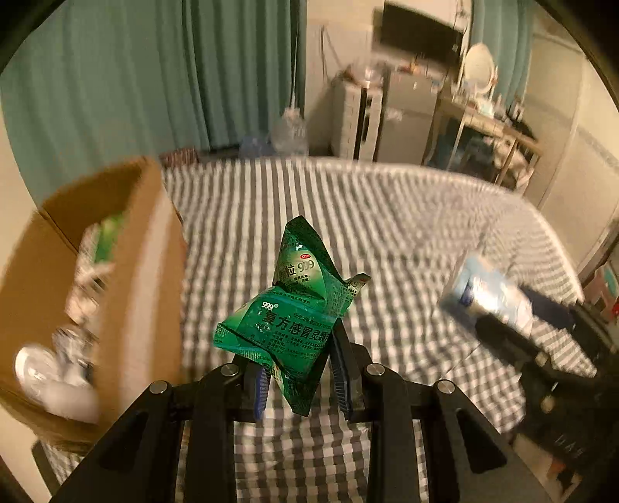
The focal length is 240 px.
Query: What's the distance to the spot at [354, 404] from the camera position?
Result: Roughly 2.6 in
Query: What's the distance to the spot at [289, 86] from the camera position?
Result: Roughly 59.0 in
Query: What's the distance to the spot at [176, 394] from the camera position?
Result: Roughly 2.7 in
